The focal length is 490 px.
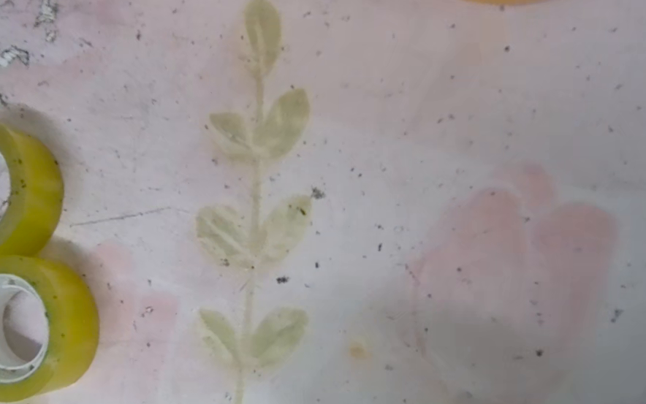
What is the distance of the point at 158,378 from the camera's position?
16.5cm

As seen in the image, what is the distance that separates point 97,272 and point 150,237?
2.4cm

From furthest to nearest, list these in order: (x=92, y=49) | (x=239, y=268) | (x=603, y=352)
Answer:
(x=92, y=49) > (x=239, y=268) > (x=603, y=352)

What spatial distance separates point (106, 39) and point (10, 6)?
46mm

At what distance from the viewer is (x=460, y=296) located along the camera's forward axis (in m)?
0.151

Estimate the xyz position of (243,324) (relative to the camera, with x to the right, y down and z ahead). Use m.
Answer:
(-0.027, 0.039, 0.162)

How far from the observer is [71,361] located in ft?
0.525

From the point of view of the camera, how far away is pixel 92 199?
0.594ft

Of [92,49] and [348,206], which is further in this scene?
[92,49]

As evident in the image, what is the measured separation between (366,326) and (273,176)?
0.056 meters

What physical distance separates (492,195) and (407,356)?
0.173 ft

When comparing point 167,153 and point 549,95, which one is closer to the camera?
point 549,95

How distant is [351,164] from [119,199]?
0.278 ft

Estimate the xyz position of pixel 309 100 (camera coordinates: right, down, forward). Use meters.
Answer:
(-0.005, -0.030, 0.171)

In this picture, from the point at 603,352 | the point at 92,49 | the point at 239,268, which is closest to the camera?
the point at 603,352

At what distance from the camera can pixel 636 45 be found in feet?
0.503

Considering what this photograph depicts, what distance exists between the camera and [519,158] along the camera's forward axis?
6.07 inches

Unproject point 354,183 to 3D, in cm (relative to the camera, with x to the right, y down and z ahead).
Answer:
(1.0, -0.5, 16.3)

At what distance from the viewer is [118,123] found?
0.184 m

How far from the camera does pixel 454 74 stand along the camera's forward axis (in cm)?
16.3

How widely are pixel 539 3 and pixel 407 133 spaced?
2.05 inches

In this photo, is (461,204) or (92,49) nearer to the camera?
(461,204)

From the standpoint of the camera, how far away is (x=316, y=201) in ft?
0.539
